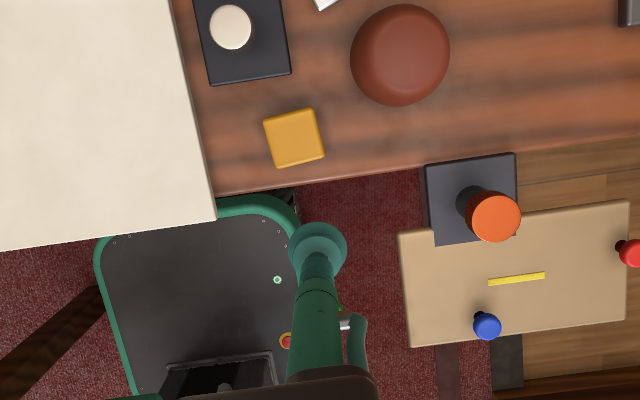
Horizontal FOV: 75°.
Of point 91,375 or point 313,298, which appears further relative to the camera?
point 91,375

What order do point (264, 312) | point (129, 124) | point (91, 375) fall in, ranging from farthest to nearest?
point (91, 375) > point (264, 312) > point (129, 124)

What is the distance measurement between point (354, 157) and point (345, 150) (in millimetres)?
12

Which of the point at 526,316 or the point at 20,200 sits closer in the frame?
the point at 20,200

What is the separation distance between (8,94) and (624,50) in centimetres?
58.4

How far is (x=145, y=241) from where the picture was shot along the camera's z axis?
37.80 inches

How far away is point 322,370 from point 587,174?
1321mm

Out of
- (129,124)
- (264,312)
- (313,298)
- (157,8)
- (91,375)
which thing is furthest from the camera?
(91,375)

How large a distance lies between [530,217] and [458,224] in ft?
0.241

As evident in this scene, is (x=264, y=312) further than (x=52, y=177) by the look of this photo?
Yes

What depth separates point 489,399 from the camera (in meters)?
1.342

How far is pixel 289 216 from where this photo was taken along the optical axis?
3.214ft

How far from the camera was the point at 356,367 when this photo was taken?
0.376 feet

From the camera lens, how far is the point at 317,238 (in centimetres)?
21.3

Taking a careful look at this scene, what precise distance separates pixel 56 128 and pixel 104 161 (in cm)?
5.3

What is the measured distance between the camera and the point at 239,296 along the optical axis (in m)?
0.995

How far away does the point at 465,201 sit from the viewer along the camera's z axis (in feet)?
1.301

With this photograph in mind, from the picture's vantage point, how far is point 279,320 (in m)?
1.011

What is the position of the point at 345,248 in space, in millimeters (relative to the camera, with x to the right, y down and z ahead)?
(14, 27, 228)

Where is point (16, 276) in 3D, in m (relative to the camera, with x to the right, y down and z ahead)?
(-0.899, 0.227, 1.234)

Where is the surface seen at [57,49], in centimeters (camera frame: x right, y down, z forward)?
(-24.1, -13.8, 38.3)

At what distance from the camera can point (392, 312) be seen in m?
1.264

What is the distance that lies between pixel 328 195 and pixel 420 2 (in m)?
0.810
